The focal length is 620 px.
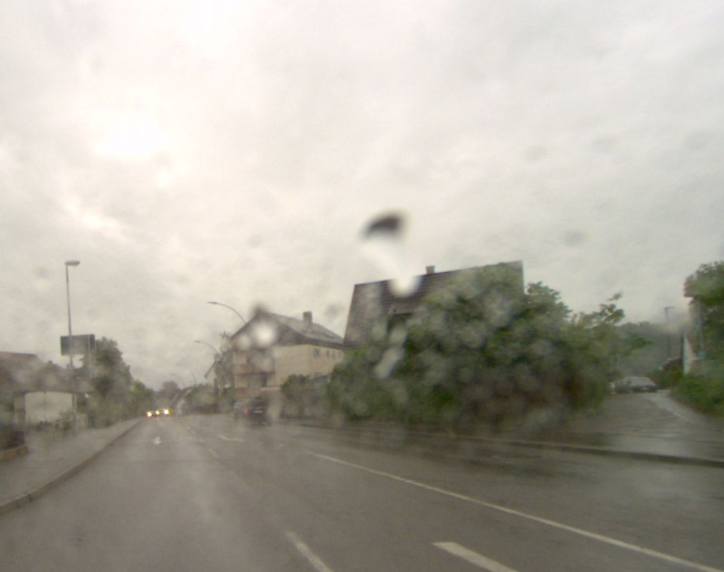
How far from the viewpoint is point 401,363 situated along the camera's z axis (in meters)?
26.2

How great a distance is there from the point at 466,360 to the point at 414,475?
36.3 feet

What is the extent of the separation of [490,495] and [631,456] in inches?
216

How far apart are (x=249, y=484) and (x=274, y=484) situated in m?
0.46

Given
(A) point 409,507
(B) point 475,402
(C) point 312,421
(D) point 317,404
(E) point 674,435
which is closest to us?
(A) point 409,507

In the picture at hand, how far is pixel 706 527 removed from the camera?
8258mm

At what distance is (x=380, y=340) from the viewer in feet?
91.4

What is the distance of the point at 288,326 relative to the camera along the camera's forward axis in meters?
69.6

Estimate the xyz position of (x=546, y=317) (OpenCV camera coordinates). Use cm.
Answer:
(543, 117, 2254)

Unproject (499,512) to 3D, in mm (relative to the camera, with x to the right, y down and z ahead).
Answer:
(1728, 3002, 8691)

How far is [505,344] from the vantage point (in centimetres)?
2214

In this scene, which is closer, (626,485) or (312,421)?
(626,485)

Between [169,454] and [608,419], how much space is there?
14.2m

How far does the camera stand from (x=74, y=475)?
11.4 meters

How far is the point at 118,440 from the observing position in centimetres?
2174

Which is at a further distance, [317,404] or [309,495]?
[317,404]

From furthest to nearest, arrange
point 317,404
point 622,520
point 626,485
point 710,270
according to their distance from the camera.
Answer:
point 317,404 → point 710,270 → point 626,485 → point 622,520

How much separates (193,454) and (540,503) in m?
10.5

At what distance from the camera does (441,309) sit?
75.9 feet

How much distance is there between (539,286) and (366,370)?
8250 mm

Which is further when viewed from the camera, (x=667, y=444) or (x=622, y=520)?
(x=667, y=444)

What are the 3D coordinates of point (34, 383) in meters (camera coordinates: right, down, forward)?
(-20.58, 5.69, 35.18)

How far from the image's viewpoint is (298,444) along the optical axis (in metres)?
19.6
